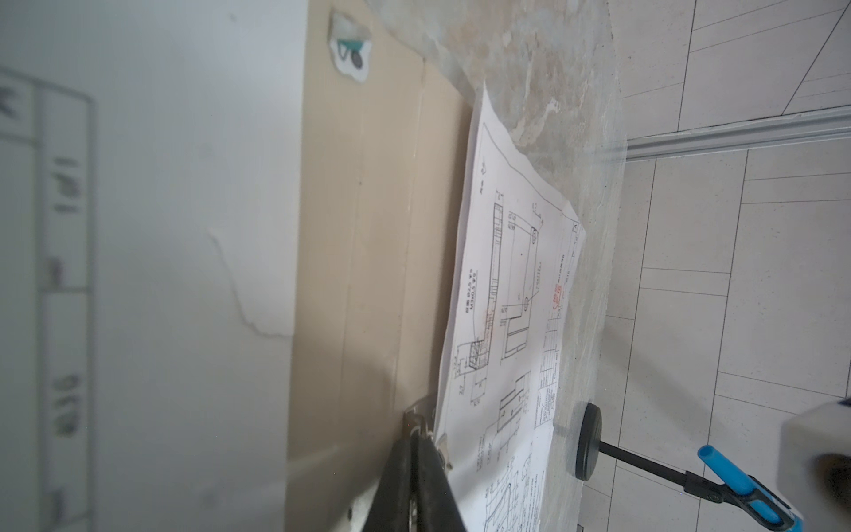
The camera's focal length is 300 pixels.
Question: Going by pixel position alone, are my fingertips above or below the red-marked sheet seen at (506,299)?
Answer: below

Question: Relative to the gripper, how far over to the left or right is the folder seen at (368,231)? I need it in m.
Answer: left 0.011 meters

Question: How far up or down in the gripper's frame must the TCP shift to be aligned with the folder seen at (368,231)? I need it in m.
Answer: up 0.063 meters

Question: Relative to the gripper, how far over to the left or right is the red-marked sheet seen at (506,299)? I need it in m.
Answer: right 0.049 meters

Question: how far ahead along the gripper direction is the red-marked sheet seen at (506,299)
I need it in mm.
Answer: ~68 millimeters

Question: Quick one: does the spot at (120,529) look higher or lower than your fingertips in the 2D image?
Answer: lower

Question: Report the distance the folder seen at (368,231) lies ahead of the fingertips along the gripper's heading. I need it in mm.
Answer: ~18 millimeters

